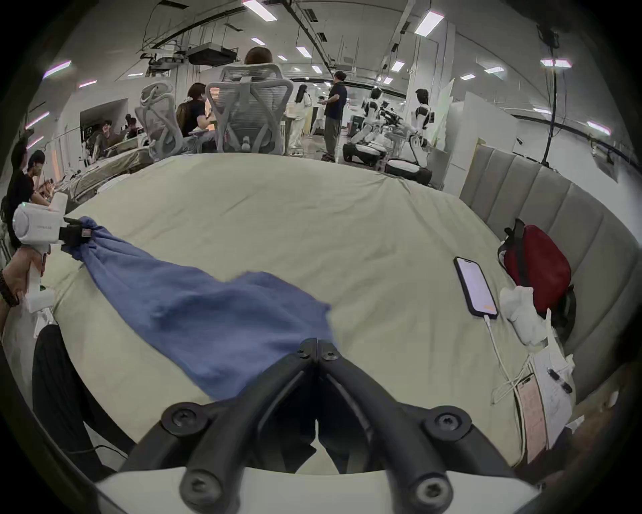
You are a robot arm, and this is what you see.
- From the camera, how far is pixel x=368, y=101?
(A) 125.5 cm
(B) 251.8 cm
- (B) 251.8 cm
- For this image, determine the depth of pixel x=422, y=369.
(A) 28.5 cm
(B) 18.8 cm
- (B) 18.8 cm
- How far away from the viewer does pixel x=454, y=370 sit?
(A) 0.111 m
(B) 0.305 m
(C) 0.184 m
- (C) 0.184 m
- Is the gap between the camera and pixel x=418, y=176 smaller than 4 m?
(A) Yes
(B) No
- (A) Yes
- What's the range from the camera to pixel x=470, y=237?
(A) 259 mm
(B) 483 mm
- (B) 483 mm
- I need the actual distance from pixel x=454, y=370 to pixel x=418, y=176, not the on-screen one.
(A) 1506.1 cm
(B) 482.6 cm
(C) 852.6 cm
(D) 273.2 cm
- (D) 273.2 cm
